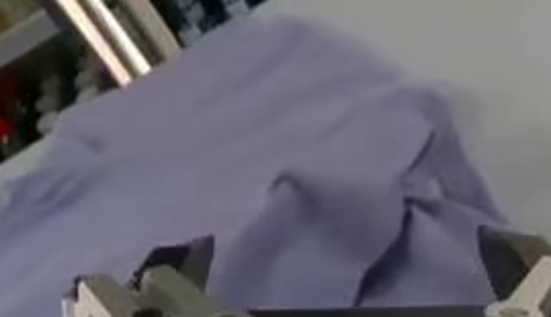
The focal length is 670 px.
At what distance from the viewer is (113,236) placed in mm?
359

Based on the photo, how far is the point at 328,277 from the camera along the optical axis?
0.270 meters

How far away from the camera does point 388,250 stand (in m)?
0.264

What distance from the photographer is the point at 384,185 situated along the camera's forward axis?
281 millimetres

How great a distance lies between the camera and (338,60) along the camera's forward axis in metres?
0.368

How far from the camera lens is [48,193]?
416 millimetres

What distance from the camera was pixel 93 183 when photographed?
0.404 m

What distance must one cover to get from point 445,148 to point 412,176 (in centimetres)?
1.9

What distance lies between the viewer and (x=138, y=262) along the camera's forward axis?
0.335 metres

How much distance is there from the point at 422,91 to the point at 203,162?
124 mm

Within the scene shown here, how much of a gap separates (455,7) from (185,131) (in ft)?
0.555

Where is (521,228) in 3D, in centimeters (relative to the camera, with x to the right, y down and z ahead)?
(8.9, 2.5, 23.8)

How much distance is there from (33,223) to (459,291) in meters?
0.259

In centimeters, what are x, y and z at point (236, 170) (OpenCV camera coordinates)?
(-1.9, 0.6, 34.6)

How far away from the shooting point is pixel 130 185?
383mm

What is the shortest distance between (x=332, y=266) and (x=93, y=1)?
688mm

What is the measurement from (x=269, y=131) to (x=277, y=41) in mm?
83

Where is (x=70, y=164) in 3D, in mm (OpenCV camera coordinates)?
(-126, 3, 429)
